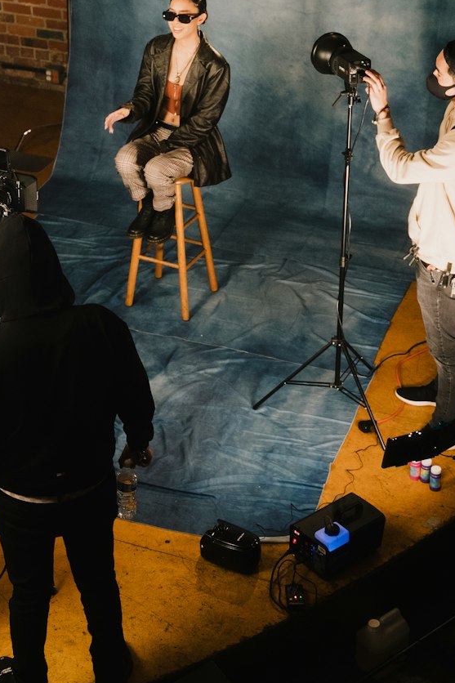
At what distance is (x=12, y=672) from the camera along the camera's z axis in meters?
3.28

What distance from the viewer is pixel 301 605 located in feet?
11.8

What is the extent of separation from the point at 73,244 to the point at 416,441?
2677 millimetres

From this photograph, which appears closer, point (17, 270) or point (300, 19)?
point (17, 270)

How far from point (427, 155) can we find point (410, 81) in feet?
6.17

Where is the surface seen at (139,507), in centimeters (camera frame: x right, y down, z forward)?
(-32, 60, 401)

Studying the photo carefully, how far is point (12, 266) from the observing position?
2573mm

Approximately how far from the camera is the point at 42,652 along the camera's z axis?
10.1 feet

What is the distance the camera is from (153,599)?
364 centimetres

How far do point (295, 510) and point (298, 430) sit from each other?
441 mm

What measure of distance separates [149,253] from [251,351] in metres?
1.01

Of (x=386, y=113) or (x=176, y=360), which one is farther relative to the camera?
(x=176, y=360)

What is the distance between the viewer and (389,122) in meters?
3.81

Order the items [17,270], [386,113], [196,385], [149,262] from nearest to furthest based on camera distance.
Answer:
[17,270] < [386,113] < [196,385] < [149,262]

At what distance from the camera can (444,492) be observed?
13.4ft

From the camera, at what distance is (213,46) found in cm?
544

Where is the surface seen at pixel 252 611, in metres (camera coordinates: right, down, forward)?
(0.08, 0.86, 3.59)

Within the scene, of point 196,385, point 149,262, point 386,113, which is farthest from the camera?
point 149,262

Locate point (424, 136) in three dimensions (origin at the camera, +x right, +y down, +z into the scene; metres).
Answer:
(1.00, -1.04, 5.52)

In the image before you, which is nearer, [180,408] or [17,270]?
[17,270]

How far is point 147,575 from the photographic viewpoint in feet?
12.2

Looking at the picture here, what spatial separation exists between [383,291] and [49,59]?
309 centimetres

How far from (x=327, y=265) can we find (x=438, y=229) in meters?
1.63
